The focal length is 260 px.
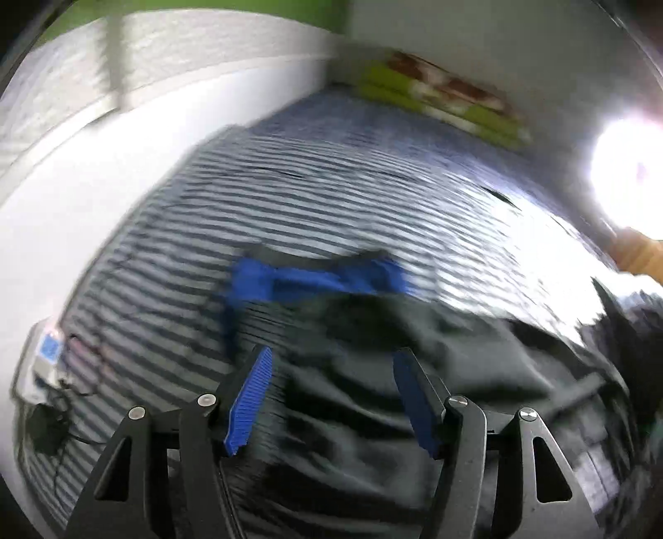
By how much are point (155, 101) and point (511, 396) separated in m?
0.734

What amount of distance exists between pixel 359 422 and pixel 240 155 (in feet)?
1.821

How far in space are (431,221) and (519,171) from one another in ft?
2.374

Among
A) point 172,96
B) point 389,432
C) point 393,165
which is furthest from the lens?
point 393,165

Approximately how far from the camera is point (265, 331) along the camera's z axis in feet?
0.831

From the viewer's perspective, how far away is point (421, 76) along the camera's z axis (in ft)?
2.761

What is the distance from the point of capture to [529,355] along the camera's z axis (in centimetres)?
28.2

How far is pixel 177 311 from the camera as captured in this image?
0.272 m

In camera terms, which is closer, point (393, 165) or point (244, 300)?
point (244, 300)

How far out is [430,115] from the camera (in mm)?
964

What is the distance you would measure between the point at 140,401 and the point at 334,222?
1.204 ft

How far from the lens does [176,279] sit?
29.9 cm

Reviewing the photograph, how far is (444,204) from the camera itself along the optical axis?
46.8cm

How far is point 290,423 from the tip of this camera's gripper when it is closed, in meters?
0.129

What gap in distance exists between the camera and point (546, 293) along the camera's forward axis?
1.177 feet

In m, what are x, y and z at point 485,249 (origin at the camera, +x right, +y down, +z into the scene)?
(0.278, -0.061, 0.403)

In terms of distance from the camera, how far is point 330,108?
824 millimetres

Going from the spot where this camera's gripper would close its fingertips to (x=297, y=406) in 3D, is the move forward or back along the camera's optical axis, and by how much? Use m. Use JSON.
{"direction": "forward", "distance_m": 0.089}

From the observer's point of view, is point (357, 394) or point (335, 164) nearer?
point (357, 394)

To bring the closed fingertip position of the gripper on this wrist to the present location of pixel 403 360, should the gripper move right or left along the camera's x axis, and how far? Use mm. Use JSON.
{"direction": "right", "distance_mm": 29}

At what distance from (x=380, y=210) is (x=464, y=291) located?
0.644ft

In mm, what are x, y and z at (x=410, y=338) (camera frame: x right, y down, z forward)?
(81, 57, 256)

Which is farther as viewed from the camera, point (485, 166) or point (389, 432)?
point (485, 166)

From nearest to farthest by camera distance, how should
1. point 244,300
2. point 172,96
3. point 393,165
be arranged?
point 244,300 → point 172,96 → point 393,165

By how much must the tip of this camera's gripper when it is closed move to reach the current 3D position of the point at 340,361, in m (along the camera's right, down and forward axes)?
(0.008, 0.041, 0.113)

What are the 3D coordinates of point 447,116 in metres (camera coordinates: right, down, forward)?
(0.542, -0.787, 0.933)

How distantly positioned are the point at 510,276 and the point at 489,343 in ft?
0.530
